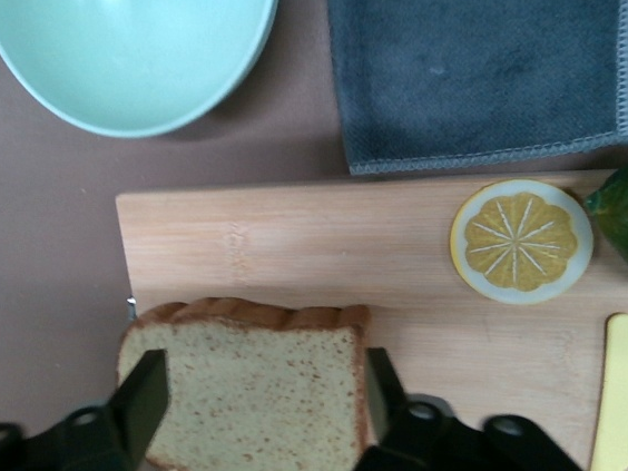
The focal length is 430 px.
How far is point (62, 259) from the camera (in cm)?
27.0
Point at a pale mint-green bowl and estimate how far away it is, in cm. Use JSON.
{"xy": [120, 26], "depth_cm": 21.3}
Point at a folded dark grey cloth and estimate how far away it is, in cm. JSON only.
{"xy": [483, 47], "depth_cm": 18.6}
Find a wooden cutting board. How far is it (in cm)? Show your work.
Location: (304, 243)
Opposite edges: (165, 191), (603, 344)
Apparent span = √((603 − 165)² + (344 − 191)²) = 464 px
Real span ≈ 22.5 cm
Distance from the camera = focal length × real span ÷ apparent span = 430 × 22.5 ÷ 464 = 20.9 cm
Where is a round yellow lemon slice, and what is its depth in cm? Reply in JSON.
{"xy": [521, 241], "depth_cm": 19.1}
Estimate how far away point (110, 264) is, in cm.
26.2
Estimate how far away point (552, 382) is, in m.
0.206
